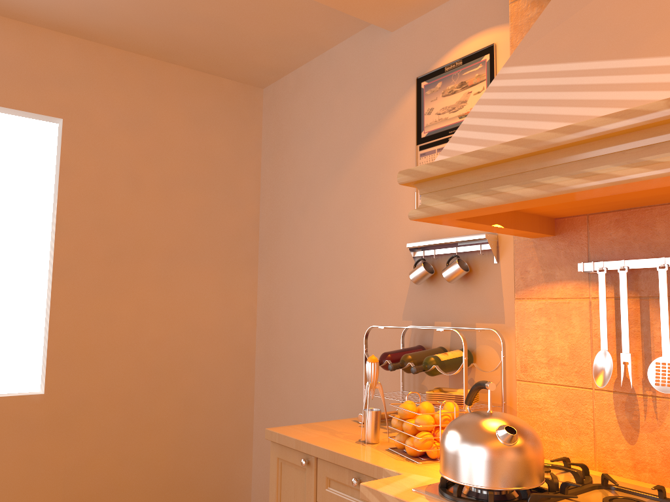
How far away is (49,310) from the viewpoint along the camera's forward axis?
9.27 feet

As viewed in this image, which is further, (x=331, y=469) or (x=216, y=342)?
(x=216, y=342)

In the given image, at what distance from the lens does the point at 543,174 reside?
4.02 feet

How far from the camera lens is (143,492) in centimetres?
302

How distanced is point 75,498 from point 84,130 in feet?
6.01

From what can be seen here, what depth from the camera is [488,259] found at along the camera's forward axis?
2143 millimetres

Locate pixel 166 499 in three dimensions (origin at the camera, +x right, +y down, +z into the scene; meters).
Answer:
(-0.90, 1.32, 3.08)

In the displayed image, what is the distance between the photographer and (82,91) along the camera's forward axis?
2.99 m

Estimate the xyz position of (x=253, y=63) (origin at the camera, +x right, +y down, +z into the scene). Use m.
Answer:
(-0.46, -1.06, 3.27)

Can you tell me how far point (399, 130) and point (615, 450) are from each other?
1.56m

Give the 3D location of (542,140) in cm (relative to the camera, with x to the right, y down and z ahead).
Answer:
(42, -23, 118)

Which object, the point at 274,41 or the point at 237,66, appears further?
the point at 237,66

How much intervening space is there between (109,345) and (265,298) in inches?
35.3

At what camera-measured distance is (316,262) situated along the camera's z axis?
9.95ft

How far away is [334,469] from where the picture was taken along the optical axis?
1.81 m

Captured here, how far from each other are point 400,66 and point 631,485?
1.89 meters

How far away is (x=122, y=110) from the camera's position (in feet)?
10.2

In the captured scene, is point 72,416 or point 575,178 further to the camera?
point 72,416

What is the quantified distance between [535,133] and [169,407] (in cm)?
254

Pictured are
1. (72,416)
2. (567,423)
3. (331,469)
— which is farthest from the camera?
(72,416)

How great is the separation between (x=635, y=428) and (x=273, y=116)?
2.63 meters

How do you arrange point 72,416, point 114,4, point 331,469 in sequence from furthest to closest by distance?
point 72,416, point 114,4, point 331,469

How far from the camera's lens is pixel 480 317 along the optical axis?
7.06 ft
